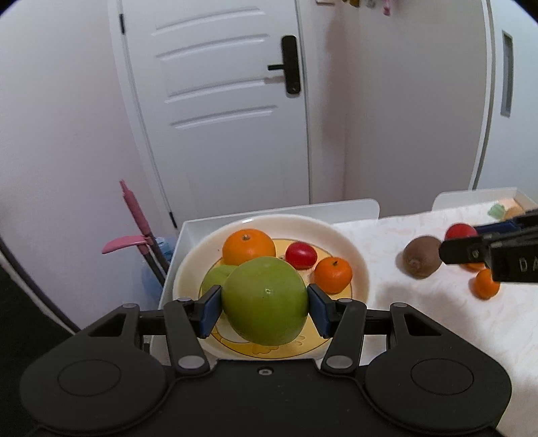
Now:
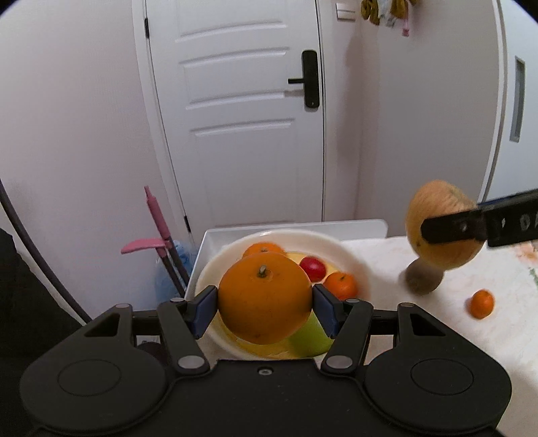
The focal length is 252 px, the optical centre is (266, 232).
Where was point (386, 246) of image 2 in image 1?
[379, 227]
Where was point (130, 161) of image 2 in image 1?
[110, 159]
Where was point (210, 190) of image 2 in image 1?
[194, 183]
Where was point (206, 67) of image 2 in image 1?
[183, 58]
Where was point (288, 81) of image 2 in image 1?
[268, 67]
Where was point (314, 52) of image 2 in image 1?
[294, 37]
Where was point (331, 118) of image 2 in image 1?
[313, 102]
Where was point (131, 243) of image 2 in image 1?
[112, 242]
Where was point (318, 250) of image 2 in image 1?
[307, 235]
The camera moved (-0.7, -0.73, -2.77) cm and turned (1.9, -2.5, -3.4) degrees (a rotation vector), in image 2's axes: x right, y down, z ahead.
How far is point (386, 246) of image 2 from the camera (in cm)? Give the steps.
In image 1: (379, 227)
Lens distortion: too large to triangulate
Estimated depth ≈ 35.3 cm
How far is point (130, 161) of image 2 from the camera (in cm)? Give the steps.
In image 1: (110, 159)
Lens distortion: too large to triangulate
Estimated depth ≈ 90.3 cm
